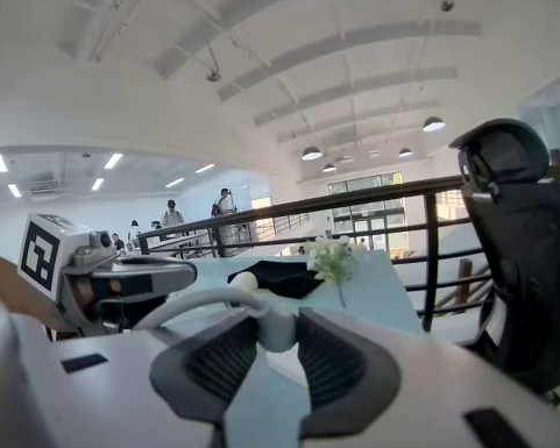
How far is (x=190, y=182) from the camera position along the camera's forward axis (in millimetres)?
5889

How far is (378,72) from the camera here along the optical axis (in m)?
2.944

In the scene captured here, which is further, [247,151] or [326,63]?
[247,151]

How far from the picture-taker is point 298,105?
158.41 inches

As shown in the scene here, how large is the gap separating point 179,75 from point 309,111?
3.291m

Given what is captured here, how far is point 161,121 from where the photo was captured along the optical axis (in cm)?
231.8

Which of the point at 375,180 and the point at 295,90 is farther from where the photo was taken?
the point at 375,180

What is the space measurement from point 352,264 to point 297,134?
217.97 inches

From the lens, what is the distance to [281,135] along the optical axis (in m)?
5.444

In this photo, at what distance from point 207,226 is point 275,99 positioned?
3.923 meters

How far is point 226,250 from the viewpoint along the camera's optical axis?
1.378 meters

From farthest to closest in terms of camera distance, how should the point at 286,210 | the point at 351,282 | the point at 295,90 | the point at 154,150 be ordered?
the point at 295,90
the point at 154,150
the point at 286,210
the point at 351,282

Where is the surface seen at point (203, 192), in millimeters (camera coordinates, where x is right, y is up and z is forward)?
(-2695, 1093, 5821)

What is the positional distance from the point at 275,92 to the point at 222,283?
431.8cm

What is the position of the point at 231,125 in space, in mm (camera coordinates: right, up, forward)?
(-1212, 2439, 3904)

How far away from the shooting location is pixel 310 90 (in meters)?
3.612

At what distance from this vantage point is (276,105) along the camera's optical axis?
402.3 cm

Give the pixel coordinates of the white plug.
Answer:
(269,329)
